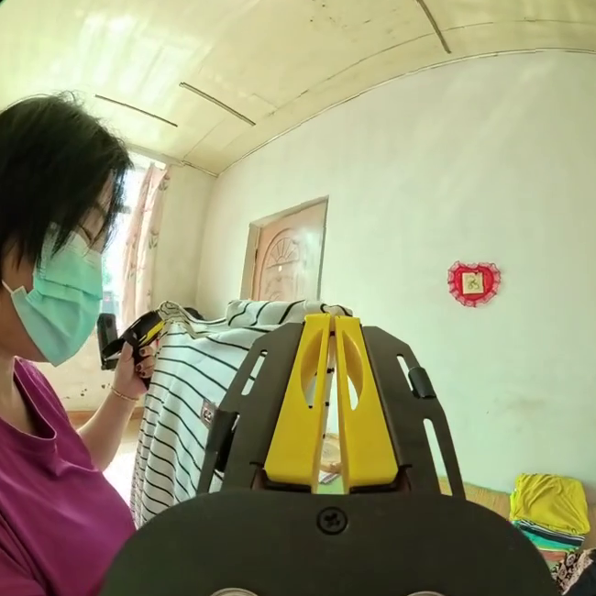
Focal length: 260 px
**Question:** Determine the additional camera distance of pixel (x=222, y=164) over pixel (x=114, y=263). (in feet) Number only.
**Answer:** 2.1

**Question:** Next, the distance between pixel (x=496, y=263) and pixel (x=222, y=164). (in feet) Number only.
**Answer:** 11.0

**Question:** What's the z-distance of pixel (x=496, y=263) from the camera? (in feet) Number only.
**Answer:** 3.2

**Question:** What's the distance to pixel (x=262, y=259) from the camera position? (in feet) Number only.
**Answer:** 8.0

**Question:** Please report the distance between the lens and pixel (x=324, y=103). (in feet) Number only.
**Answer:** 6.4

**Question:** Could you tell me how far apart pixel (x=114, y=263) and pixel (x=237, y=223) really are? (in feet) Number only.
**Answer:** 4.9

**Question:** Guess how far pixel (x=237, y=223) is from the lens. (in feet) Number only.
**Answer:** 9.0

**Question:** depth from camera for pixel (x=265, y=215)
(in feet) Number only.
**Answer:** 7.9

